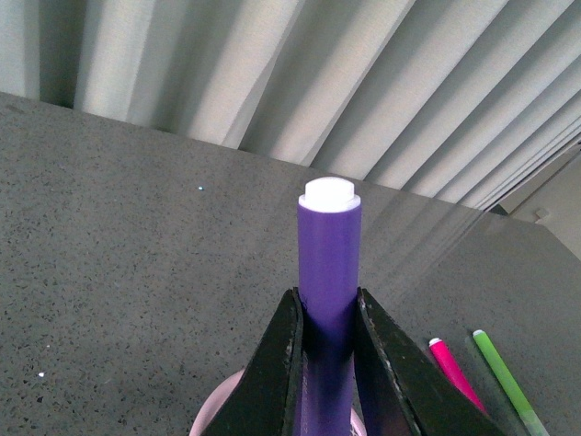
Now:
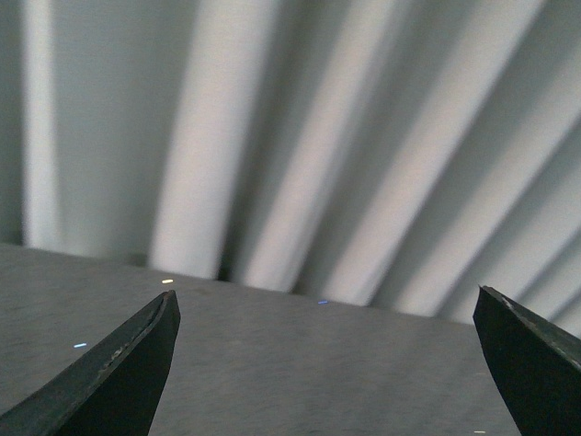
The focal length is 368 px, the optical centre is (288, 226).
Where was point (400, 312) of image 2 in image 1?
[271, 159]
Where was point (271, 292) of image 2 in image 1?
[119, 122]
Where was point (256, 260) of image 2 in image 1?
[93, 77]
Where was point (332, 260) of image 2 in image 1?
[194, 92]
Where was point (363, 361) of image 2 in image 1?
[223, 196]
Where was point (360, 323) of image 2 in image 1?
[225, 163]
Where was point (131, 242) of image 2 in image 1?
out of view
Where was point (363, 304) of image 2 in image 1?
[231, 146]
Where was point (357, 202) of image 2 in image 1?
[221, 14]
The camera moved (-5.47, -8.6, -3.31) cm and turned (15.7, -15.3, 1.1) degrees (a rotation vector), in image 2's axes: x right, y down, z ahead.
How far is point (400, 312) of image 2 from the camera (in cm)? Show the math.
Same point in image 1: (271, 159)
Lens distortion: small
Corrected for the turn = (271, 159) rotated by (-15.7, 15.3, -1.1) degrees = (371, 260)
Parallax in y = 260 - 312 = -52 px
Pixels from centre = 260 - 226 = 34 px
Depth = (focal length * move down - pixels from centre * move ahead) / parallax = (368 * (-8.6) - 34 * (-3.31)) / (-52) = (-3164.8 - (-112.54)) / (-52) = -3052.26 / (-52) = 58.7 cm
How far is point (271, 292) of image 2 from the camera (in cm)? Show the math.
Same point in image 1: (119, 122)
Lens distortion: small
Corrected for the turn = (119, 122) rotated by (-15.7, 15.3, -1.1) degrees = (231, 232)
Parallax in y = 232 - 292 = -60 px
Pixels from centre = 232 - 226 = 6 px
Depth = (focal length * move down - pixels from centre * move ahead) / parallax = (368 * (-8.6) - 6 * (-3.31)) / (-60) = (-3164.8 - (-19.86)) / (-60) = -3144.94 / (-60) = 52.4 cm
